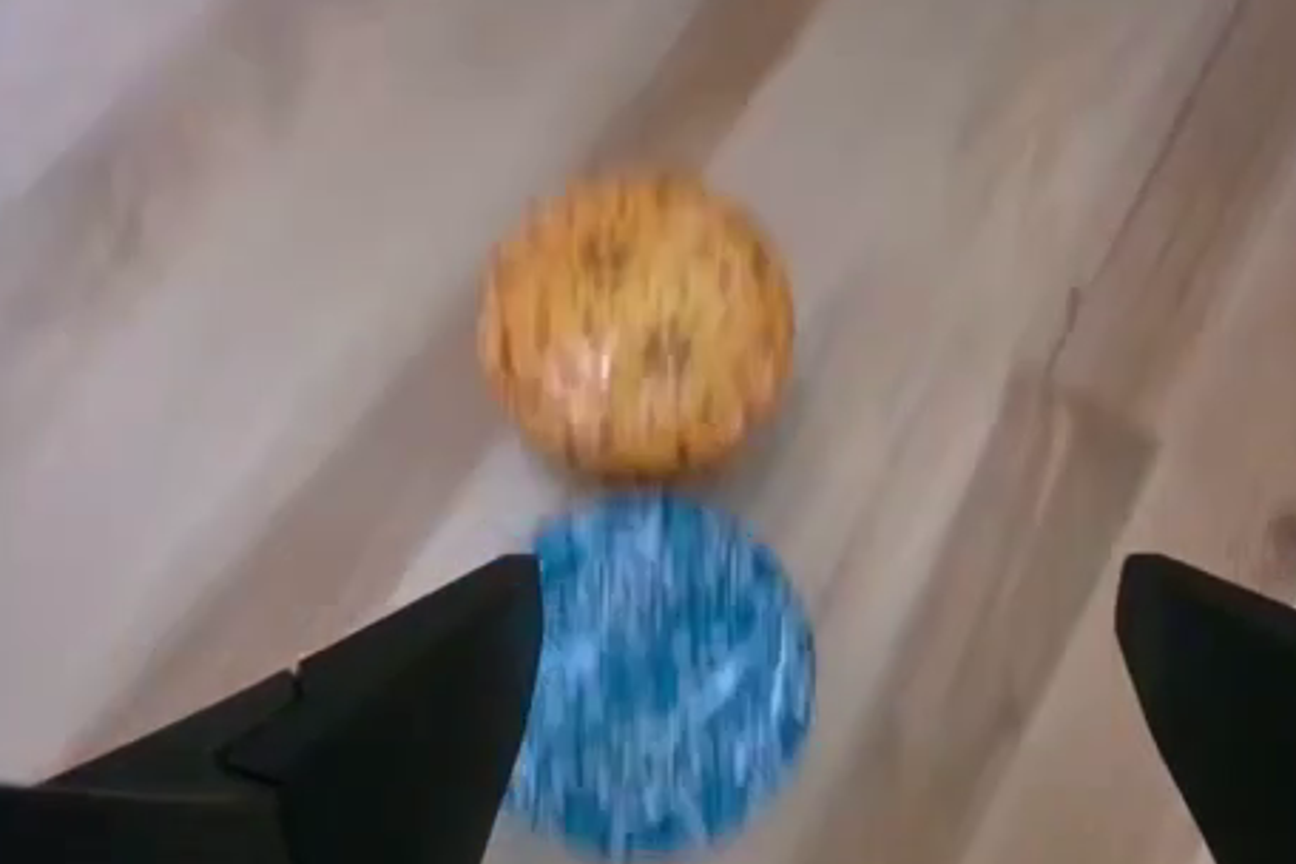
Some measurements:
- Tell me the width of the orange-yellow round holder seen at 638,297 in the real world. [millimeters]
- approx. 55 millimeters
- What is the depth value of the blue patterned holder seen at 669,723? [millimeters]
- approx. 136 millimeters
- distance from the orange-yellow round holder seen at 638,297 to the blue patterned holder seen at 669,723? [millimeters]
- approx. 71 millimeters
